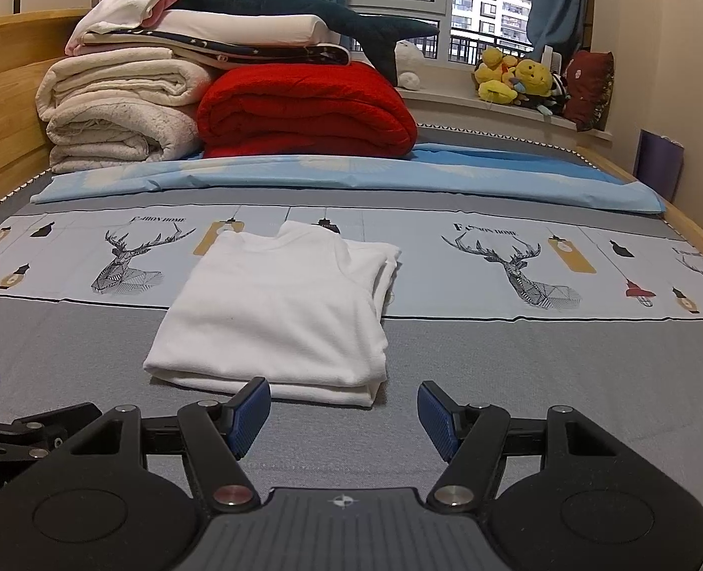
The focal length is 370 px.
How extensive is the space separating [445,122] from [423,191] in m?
0.742

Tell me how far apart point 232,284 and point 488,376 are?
28.8 centimetres

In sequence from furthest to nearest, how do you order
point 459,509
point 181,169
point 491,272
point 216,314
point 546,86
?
point 546,86 → point 181,169 → point 491,272 → point 216,314 → point 459,509

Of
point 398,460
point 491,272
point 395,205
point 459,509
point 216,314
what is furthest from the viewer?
point 395,205

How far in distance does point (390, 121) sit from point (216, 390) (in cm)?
78.2

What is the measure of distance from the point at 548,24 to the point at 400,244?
6.073 ft

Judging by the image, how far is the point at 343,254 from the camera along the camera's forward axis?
0.467 meters

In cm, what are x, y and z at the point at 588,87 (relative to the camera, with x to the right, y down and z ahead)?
(99.9, -83.9, 118.5)

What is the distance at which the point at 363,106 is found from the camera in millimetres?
846

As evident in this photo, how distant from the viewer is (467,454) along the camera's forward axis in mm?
69

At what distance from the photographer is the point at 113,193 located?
0.758 m

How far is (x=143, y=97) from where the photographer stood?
0.834 meters

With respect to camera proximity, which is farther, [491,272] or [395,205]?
[395,205]

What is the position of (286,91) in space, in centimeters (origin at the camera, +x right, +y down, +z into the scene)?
(-15.5, -46.9, 81.6)

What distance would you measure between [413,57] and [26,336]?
4.892ft

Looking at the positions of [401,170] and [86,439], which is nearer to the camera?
[86,439]

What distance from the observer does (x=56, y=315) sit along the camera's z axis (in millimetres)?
402

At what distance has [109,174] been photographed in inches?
32.41

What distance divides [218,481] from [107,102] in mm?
1134

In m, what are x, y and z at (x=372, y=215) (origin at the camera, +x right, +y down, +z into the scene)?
(0.038, -0.127, 0.675)

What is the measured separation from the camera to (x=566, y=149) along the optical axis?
1345 mm

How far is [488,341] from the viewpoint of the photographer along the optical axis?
40.9 centimetres

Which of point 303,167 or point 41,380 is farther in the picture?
point 303,167
